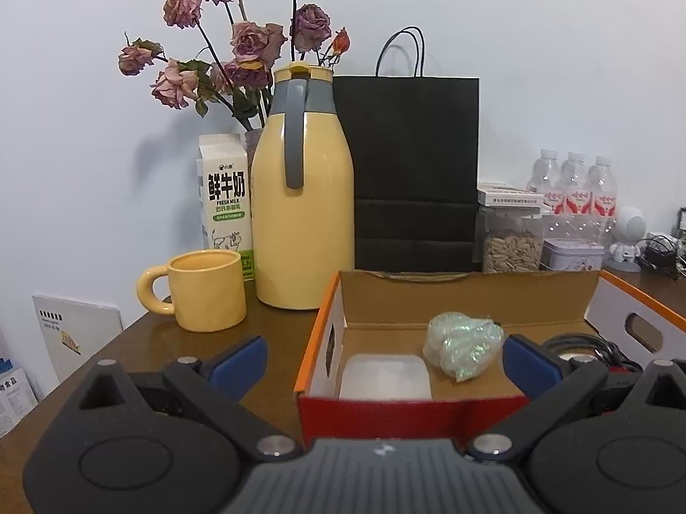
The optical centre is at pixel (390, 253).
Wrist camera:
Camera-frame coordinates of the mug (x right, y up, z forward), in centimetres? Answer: [-20.1, -3.8, 37.4]
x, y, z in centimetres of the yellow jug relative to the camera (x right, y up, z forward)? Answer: [-9.5, 8.0, 40.5]
